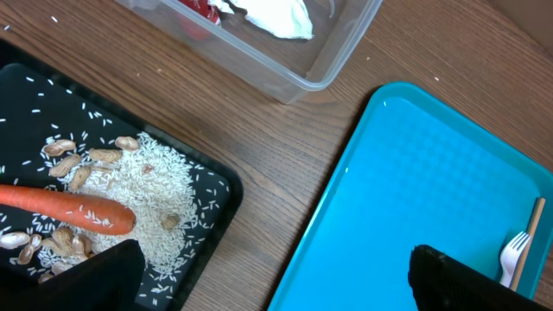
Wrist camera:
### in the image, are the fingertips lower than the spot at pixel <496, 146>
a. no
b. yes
b.

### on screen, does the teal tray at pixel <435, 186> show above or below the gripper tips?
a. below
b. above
b.

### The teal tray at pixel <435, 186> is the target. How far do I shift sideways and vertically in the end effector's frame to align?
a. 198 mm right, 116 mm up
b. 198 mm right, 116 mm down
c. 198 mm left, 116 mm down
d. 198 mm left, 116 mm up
b.

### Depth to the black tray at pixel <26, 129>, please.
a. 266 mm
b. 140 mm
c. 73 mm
a.

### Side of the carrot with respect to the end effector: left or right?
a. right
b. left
b.

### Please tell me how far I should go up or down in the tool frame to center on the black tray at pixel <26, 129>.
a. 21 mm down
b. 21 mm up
a.

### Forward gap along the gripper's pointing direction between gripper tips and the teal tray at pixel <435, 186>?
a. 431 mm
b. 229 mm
b.

